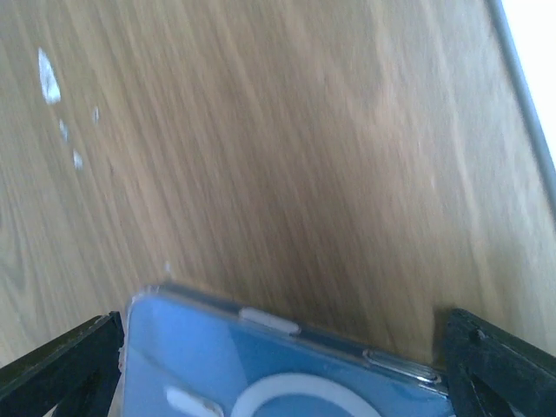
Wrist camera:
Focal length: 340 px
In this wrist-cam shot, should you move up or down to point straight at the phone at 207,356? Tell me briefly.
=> Should be down.
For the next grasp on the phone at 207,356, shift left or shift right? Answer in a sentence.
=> The answer is left.
